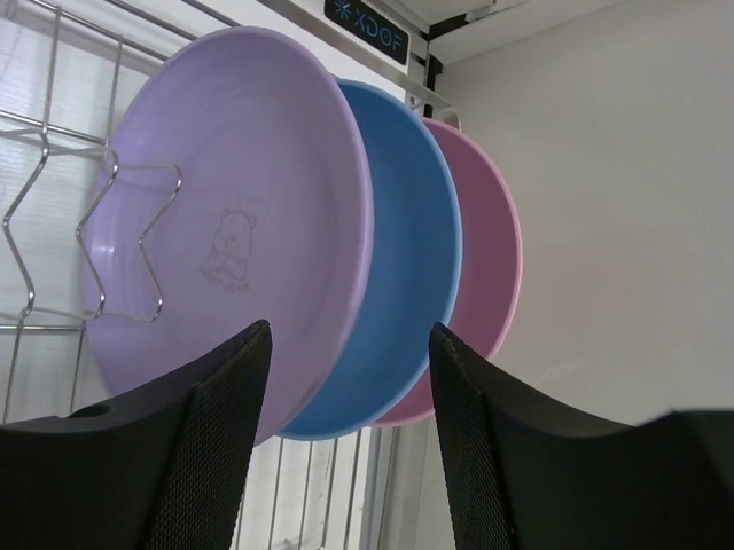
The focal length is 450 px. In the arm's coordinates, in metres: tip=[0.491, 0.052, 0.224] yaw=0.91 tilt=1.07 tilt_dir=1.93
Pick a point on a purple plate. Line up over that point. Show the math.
Purple plate: pixel (264, 237)
Where the gripper would land: (220, 308)
Error right in the picture ≈ 0.013 m
Error up in the picture ≈ 0.034 m
Picture right, in the arm's axes = (cos(yaw), sin(yaw)) = (cos(0.91), sin(0.91)) = (0.614, 0.790)
Picture up, in the arm's axes = (-sin(yaw), cos(yaw)) = (-0.790, 0.614)
Move = error right * picture right + error up * picture up = 0.013 * (0.614, 0.790) + 0.034 * (-0.790, 0.614) = (-0.019, 0.031) m
New position = tip + move = (0.491, 0.052) + (-0.019, 0.031) = (0.472, 0.083) m
Distance to move = sqrt((-0.019)^2 + 0.031^2) = 0.036 m
Already lined up (within 0.02 m)? 0.036 >= 0.02, so no
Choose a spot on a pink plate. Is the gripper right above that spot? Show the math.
Pink plate: pixel (493, 249)
Where the gripper would land: (220, 308)
Error right in the picture ≈ 0.125 m
Error up in the picture ≈ 0.031 m
Picture right, in the arm's axes = (cos(yaw), sin(yaw)) = (cos(0.91), sin(0.91)) = (0.614, 0.790)
Picture up, in the arm's axes = (-sin(yaw), cos(yaw)) = (-0.790, 0.614)
Move = error right * picture right + error up * picture up = 0.125 * (0.614, 0.790) + 0.031 * (-0.790, 0.614) = (0.052, 0.118) m
New position = tip + move = (0.491, 0.052) + (0.052, 0.118) = (0.543, 0.170) m
Distance to move = sqrt(0.052^2 + 0.118^2) = 0.129 m
Lined up (within 0.02 m)? 0.129 >= 0.02, so no
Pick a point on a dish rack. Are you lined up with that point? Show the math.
Dish rack: pixel (314, 495)
Where the gripper would land: (220, 308)
Error right in the picture ≈ 0.147 m
Error up in the picture ≈ -0.194 m
Picture right, in the arm's axes = (cos(yaw), sin(yaw)) = (cos(0.91), sin(0.91)) = (0.614, 0.790)
Picture up, in the arm's axes = (-sin(yaw), cos(yaw)) = (-0.790, 0.614)
Move = error right * picture right + error up * picture up = 0.147 * (0.614, 0.790) + (-0.194) * (-0.790, 0.614) = (0.244, -0.003) m
New position = tip + move = (0.491, 0.052) + (0.244, -0.003) = (0.735, 0.049) m
Distance to move = sqrt(0.244^2 + (-0.003)^2) = 0.244 m
Lined up (within 0.02 m)? 0.244 >= 0.02, so no
